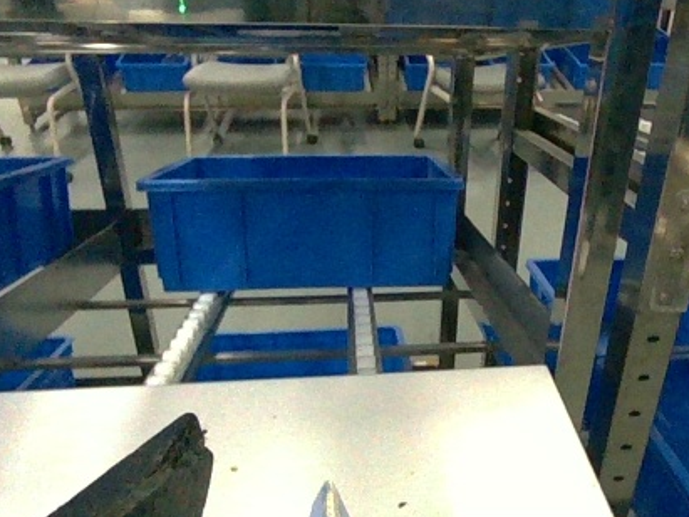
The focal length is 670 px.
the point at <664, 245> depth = 0.584 m
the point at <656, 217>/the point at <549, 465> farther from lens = the point at <656, 217>
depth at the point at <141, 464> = 0.087 m
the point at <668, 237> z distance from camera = 0.580 m
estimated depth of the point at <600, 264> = 0.573 m
